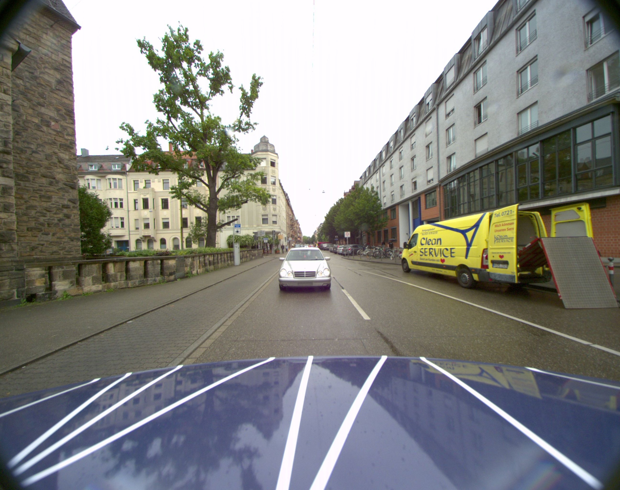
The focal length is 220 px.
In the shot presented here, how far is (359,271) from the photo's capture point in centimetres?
1318

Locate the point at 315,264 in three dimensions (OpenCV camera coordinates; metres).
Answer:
(0.16, 0.61, 8.10)

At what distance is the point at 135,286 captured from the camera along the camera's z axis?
7962 millimetres

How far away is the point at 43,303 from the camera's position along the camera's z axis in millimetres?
5923

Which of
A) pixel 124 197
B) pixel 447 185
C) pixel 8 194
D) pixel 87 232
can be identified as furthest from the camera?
pixel 124 197

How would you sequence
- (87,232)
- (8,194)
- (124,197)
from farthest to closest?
(124,197)
(87,232)
(8,194)

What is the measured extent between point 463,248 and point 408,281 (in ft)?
8.86

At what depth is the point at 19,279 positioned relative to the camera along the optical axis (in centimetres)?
561

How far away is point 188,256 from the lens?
11726 millimetres

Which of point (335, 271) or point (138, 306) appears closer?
point (138, 306)

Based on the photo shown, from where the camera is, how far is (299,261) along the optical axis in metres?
9.29

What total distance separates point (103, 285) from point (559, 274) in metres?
12.9

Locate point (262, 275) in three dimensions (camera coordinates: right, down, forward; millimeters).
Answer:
(-2659, 1547, 11999)

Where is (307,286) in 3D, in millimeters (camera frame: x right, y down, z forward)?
(-125, 1195, 6651)

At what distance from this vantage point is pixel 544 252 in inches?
204

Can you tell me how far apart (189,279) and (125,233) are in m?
40.9

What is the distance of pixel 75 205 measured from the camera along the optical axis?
8.92 meters

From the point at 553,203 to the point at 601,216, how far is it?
1.81 m

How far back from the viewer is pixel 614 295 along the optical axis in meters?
5.66

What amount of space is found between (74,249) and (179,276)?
3.94 metres

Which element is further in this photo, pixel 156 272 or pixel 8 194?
pixel 156 272

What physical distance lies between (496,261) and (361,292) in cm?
389

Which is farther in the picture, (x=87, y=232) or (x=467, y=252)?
(x=87, y=232)
